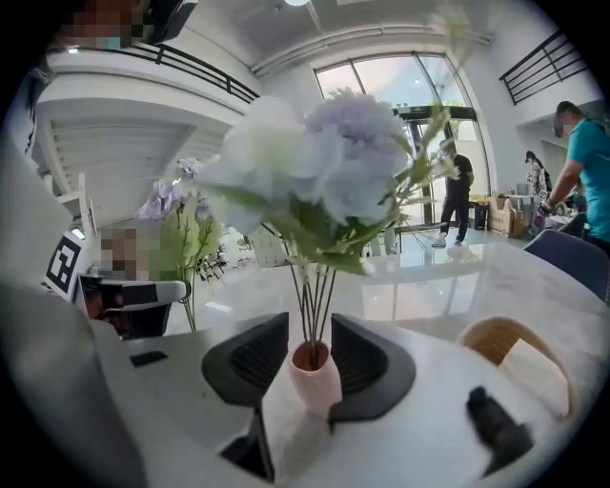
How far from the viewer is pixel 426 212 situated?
270.9cm

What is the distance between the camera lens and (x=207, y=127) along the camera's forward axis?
57.54 inches

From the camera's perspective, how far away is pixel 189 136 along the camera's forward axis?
1.489m

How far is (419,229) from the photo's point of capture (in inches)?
112.80

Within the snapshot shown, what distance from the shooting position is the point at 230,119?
5.230ft
